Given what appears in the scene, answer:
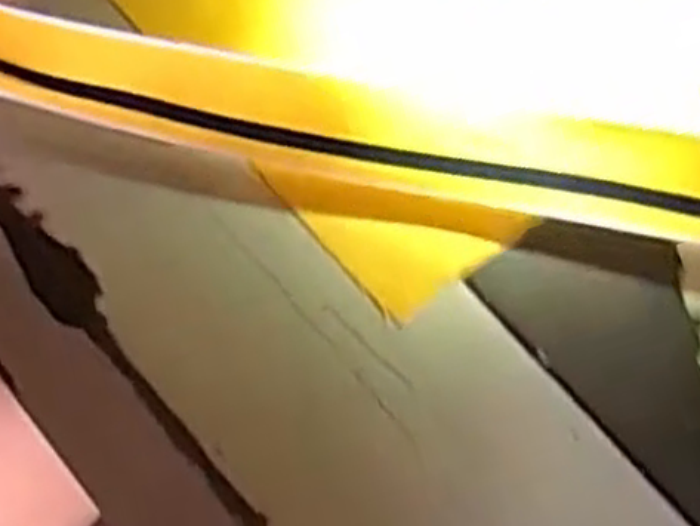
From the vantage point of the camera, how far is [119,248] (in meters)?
0.337

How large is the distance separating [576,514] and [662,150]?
10.5cm

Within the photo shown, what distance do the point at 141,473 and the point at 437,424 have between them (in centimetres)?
8.8

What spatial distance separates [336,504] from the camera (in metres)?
0.313

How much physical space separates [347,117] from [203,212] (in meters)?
0.056

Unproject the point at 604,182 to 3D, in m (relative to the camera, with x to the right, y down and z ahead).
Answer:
(0.073, -0.023, 0.322)

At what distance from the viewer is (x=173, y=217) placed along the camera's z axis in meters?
0.340

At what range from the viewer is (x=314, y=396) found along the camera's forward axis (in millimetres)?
324

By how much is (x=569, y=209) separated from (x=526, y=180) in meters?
0.016

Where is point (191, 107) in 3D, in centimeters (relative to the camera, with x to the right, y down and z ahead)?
(-4.6, -4.5, 32.2)

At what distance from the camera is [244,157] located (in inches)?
13.00

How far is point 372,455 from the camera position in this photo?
31.9 centimetres

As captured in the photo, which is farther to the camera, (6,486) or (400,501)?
(6,486)

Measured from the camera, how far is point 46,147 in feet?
1.123

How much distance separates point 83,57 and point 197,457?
11.9 cm

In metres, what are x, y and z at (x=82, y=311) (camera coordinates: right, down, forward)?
(-0.080, 0.015, 0.331)

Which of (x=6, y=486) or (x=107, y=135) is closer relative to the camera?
(x=107, y=135)

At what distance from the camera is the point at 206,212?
1.117 ft

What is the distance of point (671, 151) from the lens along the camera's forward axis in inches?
12.33

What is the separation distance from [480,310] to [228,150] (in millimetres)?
88

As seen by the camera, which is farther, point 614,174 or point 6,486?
point 6,486
